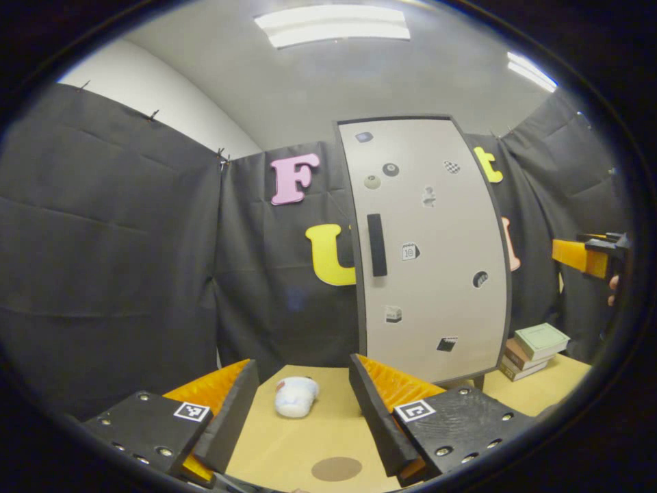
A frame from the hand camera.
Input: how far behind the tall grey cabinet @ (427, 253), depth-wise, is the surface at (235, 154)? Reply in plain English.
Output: How much farther the surface at (235, 154) is than the tall grey cabinet @ (427, 253) from the camera: 66.9 in.
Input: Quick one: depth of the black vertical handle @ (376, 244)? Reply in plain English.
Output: The depth of the black vertical handle @ (376, 244) is 18.8 in.
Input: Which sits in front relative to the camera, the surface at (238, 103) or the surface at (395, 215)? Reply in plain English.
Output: Between the surface at (238, 103) and the surface at (395, 215), the one more in the foreground is the surface at (395, 215).
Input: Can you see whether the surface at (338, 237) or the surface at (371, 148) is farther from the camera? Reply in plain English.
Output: Depth comparison of the surface at (338, 237) and the surface at (371, 148): the farther is the surface at (338, 237).
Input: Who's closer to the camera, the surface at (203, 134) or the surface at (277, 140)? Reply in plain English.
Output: The surface at (203, 134) and the surface at (277, 140) differ in depth, and the closer of them is the surface at (203, 134).
